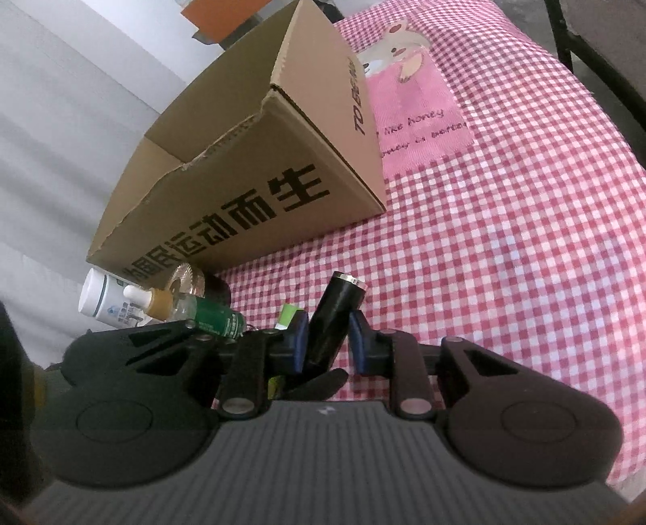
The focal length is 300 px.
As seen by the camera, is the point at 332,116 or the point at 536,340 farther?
the point at 332,116

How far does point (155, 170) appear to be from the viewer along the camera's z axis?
39.2 centimetres

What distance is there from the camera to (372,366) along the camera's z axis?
91mm

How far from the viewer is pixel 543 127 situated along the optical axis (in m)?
0.15

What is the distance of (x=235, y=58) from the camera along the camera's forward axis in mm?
296

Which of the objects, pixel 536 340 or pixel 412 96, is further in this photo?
pixel 412 96

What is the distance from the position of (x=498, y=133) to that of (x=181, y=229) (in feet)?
0.77

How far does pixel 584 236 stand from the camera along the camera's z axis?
113mm

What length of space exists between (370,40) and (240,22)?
0.87 metres

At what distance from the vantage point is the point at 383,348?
94 mm

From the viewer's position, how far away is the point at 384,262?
181 mm

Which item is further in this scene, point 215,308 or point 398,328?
point 215,308

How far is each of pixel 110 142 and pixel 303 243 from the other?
54.53 inches

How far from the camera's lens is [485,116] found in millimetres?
179

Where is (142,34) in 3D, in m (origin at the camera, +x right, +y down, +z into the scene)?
(-0.879, -1.020, 0.985)

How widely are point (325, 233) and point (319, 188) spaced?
0.172ft

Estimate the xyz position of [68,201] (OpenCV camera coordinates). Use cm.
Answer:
(-104.8, -18.5, 89.5)

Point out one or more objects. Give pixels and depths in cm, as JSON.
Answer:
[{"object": "desk", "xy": [525, 226], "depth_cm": 13.7}, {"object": "cardboard box", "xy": [250, 162], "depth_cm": 15.1}]
